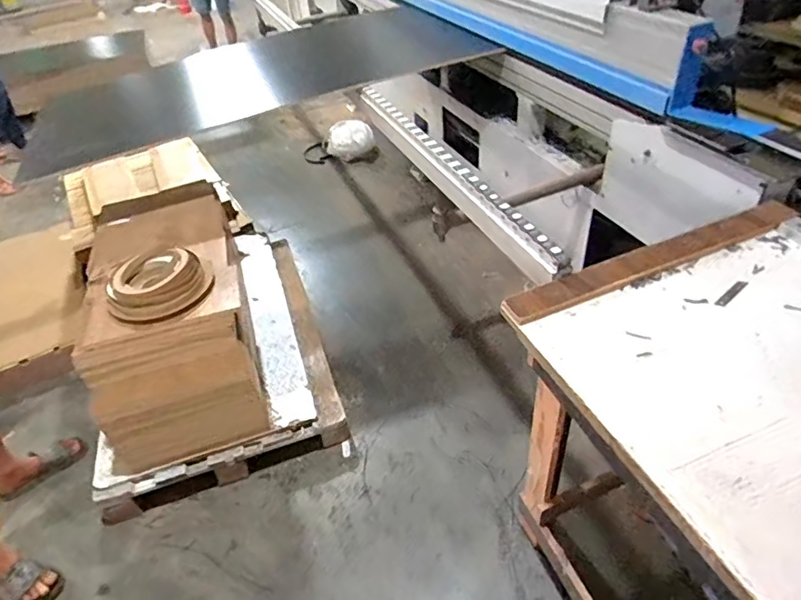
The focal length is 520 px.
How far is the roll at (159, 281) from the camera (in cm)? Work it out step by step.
Edges: (105, 301), (213, 274)
Actual size ≈ 33.1 cm
Size in the image = √((213 - 105)² + (301 - 274)²) = 111 px
Depth = focal length × actual size / size in the image = 520 × 33.1 / 111 = 155.1 cm
